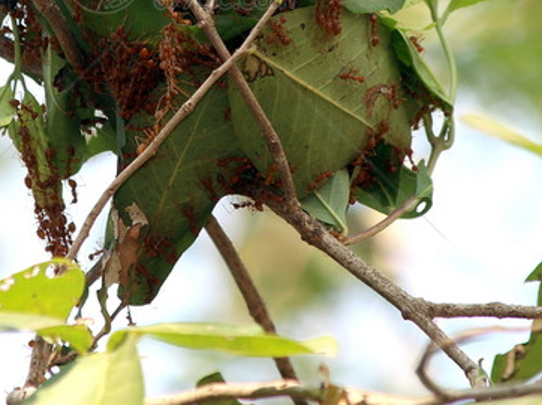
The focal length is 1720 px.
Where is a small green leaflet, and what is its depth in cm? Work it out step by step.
Pixel: (223, 339)
Edge pixels: (113, 331), (337, 348)
Size in pixels = √((337 − 113)² + (348 − 331)²) = 225 px
Real size ≈ 5.0 cm
Depth = focal length × real size ÷ size in pixels = 1720 × 5.0 ÷ 225 = 38.2 cm
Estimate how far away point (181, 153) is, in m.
0.47
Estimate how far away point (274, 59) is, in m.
0.47
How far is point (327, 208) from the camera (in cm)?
48.2
